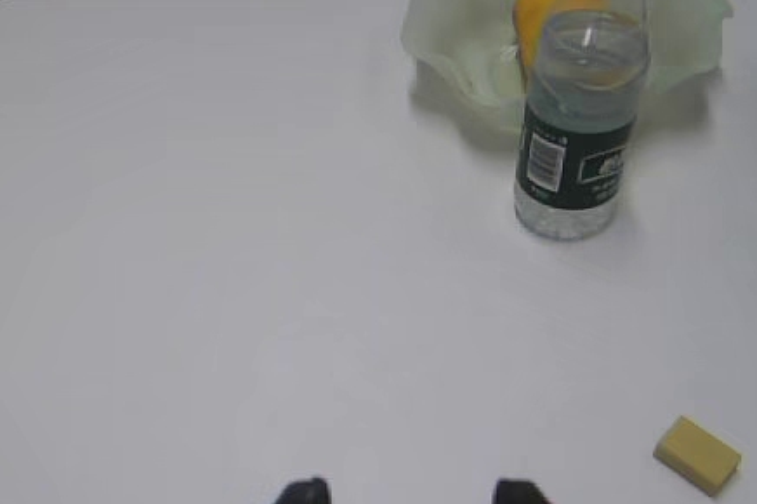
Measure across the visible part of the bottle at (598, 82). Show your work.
Actual size ≈ 5.4 cm
Edge pixels: (534, 67), (641, 92)
Apparent size = √((641 − 534)² + (92 − 67)²) = 110 px
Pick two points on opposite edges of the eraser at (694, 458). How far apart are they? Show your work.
Actual size ≈ 2.3 cm
Edge pixels: (683, 475), (711, 435)
Apparent size = √((711 − 683)² + (475 − 435)²) = 49 px
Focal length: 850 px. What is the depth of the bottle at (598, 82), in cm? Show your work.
Depth = focal length × actual size ÷ apparent size = 850 × 5.4 ÷ 110 = 41.7 cm
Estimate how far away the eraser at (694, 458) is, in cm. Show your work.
Depth = focal length × actual size ÷ apparent size = 850 × 2.3 ÷ 49 = 39.9 cm
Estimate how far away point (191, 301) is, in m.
0.469
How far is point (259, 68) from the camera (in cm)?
61.3
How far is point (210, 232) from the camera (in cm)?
50.4
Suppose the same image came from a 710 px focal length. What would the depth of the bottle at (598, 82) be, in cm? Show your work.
Depth = focal length × actual size ÷ apparent size = 710 × 5.4 ÷ 110 = 34.9 cm
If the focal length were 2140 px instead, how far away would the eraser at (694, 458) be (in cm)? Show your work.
Depth = focal length × actual size ÷ apparent size = 2140 × 2.3 ÷ 49 = 100.4 cm
